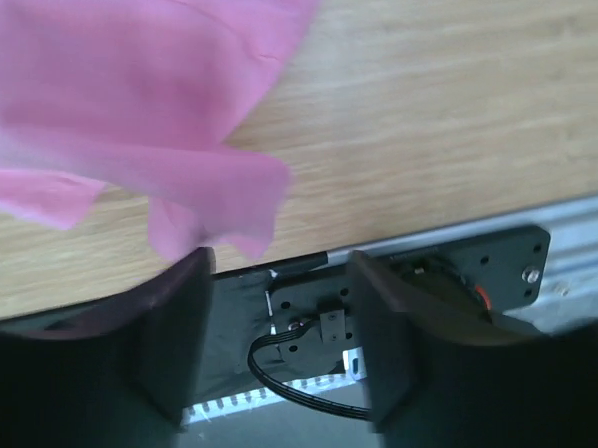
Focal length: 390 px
Q1. Sideways move to line up with the pink cloth near column 118, row 79, please. Give it in centimetres.
A1. 7.7 centimeters left

Q2. how far ahead of the gripper tips is the pink cloth near column 118, row 79 along its axis
Give it in centimetres.
A2. 8.5 centimeters

